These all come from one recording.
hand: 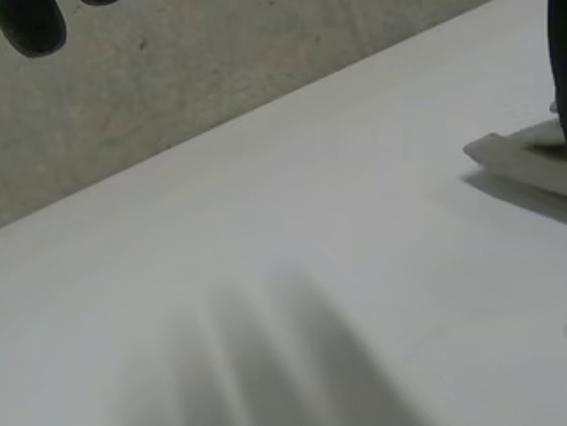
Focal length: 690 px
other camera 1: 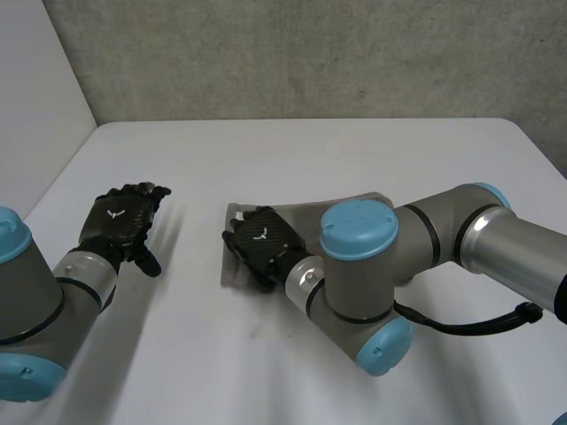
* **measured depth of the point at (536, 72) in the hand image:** 47.3 centimeters
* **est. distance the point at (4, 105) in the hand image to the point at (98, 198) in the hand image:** 12.4 centimeters
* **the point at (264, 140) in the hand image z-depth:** 57.7 centimeters
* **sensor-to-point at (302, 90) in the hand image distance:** 69.1 centimeters
